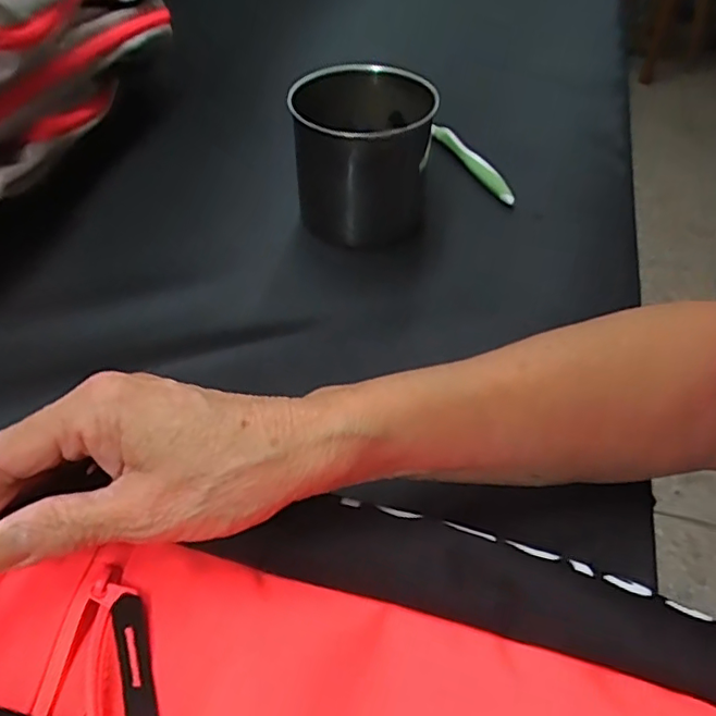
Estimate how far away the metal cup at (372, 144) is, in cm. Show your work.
Edges: (363, 63), (363, 247)
Real size ≈ 13.9 cm
Apparent size = 247 - 63 = 184 px
Focal length ≈ 620 px
Distance from the camera = focal length × real size / apparent size = 620 × 13.9 / 184 = 46.8 cm
